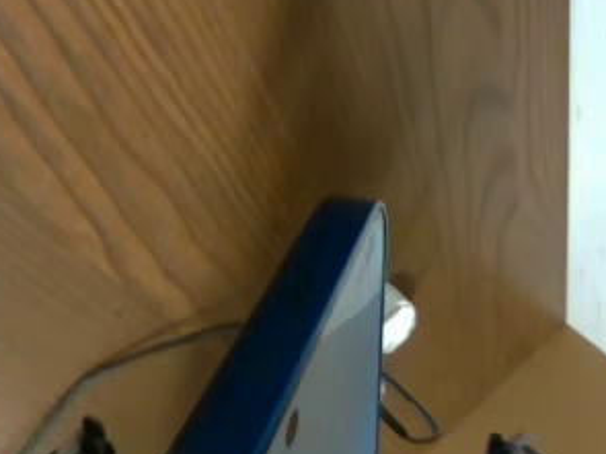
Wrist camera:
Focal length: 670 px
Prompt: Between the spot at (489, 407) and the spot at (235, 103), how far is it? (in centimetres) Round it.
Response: 69 centimetres

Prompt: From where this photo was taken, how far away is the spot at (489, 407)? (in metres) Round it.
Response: 0.89 metres

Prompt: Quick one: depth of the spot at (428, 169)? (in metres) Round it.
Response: 0.48 metres

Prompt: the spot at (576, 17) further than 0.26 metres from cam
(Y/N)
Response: Y

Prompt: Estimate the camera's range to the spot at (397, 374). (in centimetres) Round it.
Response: 67 centimetres

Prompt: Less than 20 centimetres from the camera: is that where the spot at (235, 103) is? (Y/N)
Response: N

